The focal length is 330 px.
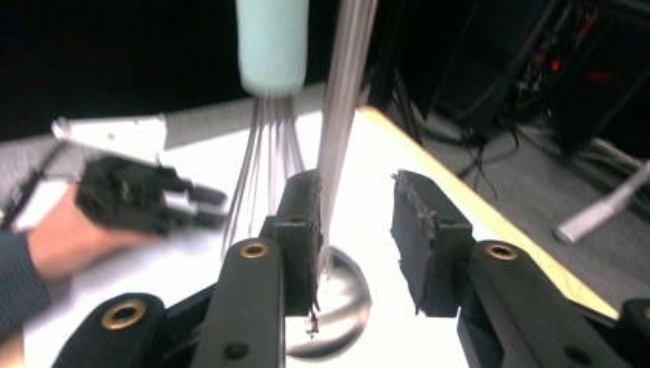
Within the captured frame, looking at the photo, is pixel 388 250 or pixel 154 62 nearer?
pixel 388 250

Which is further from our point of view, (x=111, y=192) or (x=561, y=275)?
(x=561, y=275)

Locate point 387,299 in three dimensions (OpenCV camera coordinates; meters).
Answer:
(0.068, 0.126, 0.360)

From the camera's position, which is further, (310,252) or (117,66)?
(117,66)

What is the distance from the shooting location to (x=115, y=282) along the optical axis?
33.8 cm

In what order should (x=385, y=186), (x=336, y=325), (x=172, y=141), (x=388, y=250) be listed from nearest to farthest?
(x=336, y=325) < (x=388, y=250) < (x=385, y=186) < (x=172, y=141)

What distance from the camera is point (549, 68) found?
1.67 metres

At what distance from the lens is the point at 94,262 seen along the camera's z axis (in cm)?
35.0

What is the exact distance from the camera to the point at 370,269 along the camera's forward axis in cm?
38.4

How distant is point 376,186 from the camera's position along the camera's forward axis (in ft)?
1.58

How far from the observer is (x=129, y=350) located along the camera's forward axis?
0.156ft

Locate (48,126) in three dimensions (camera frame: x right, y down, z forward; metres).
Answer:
(-0.932, -0.192, 1.116)

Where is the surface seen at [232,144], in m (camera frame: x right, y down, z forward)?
(-0.140, -0.058, 0.506)

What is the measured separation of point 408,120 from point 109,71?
117.8 cm

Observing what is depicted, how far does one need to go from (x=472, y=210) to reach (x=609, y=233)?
129.9cm

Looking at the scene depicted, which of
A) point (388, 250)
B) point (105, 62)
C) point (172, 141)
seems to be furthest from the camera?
point (172, 141)

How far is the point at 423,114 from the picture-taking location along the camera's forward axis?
5.141 feet

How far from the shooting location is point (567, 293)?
412 mm

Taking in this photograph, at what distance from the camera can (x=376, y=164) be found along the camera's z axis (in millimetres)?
514

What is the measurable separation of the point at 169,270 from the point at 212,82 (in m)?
1.11

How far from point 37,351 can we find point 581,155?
206.8 centimetres

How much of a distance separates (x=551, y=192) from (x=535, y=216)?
0.21m

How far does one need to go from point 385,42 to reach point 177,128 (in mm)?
944
